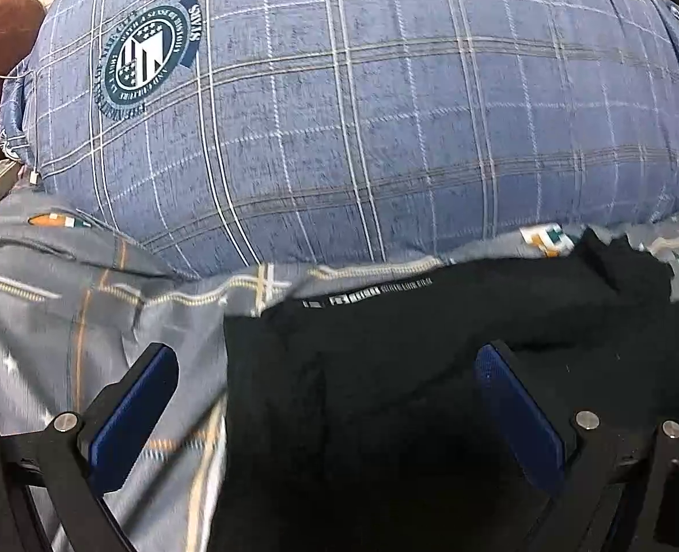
### How far is the plaid pillow located at (344, 105) from where the picture was taken, in centimetres?
Roughly 35.2 cm from the viewpoint.

### How far is the bedsheet located at (27, 324) from where the picture was taken, in centimetres?
Roughly 22.7 cm from the viewpoint.

### How far is the spot at (220, 361) from where the picture was taken, in centimetres?
Roughly 28.8 cm from the viewpoint.

### How far is the spot at (463, 285) from where the picture was taken, in centimetres?
Roughly 33.1 cm from the viewpoint.

### How far is the spot at (393, 474) from where the picture was taken, in centimetres?
Roughly 20.2 cm from the viewpoint.

